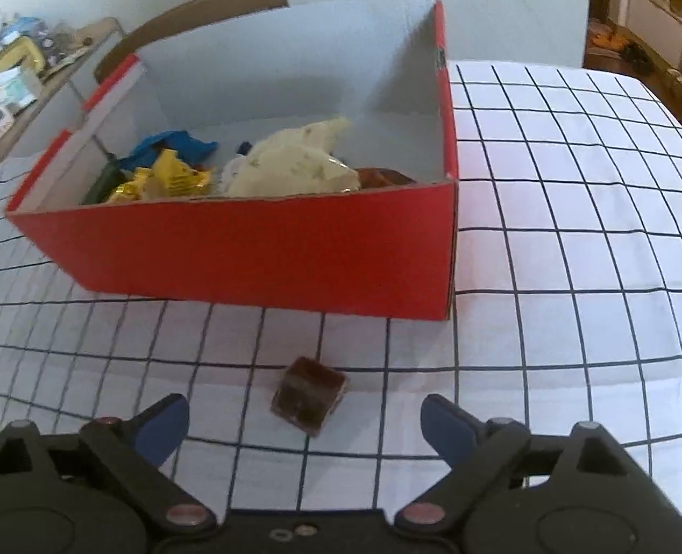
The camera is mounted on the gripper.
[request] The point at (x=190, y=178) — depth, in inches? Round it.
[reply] 9 in
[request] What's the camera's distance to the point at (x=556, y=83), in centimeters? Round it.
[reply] 33 cm
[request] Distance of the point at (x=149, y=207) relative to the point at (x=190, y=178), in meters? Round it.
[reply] 0.09 m
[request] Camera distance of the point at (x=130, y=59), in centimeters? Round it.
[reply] 30 cm
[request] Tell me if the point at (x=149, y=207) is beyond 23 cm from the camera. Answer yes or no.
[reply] no
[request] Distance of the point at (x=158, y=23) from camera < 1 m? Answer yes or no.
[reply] yes
